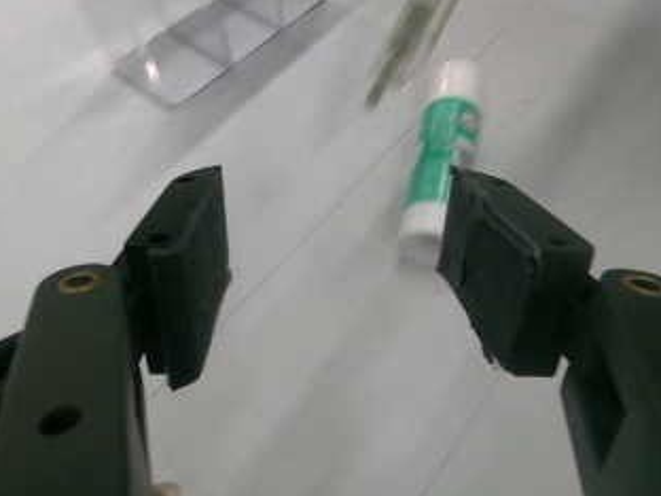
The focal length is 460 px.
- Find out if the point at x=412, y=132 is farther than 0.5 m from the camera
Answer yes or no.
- No.
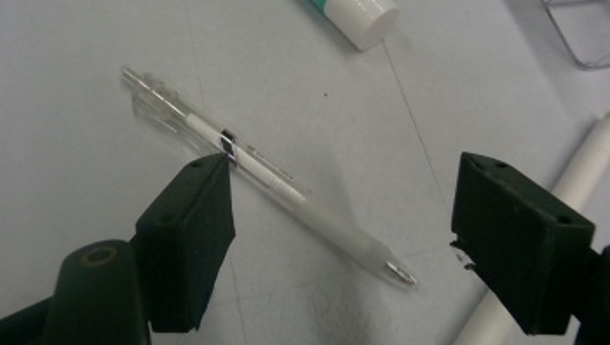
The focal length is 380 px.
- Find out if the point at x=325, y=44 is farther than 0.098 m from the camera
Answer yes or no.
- Yes.
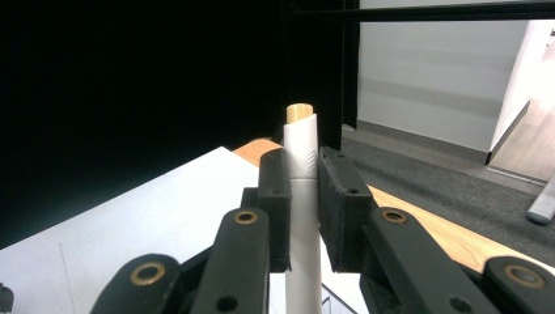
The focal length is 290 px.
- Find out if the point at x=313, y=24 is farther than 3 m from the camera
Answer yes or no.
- No.
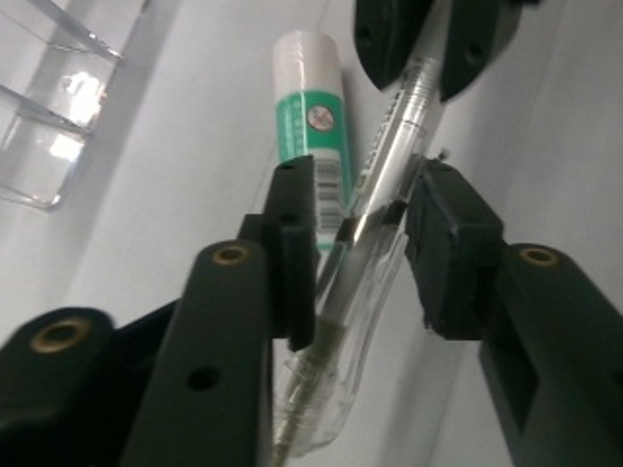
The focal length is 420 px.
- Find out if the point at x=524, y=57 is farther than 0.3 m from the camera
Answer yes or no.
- No.
